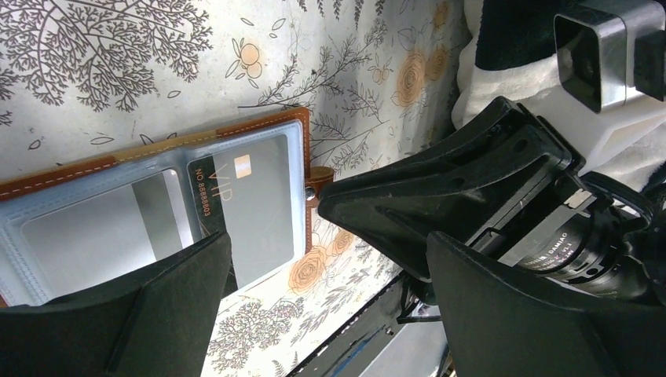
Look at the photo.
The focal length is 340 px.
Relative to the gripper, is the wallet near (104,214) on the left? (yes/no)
yes

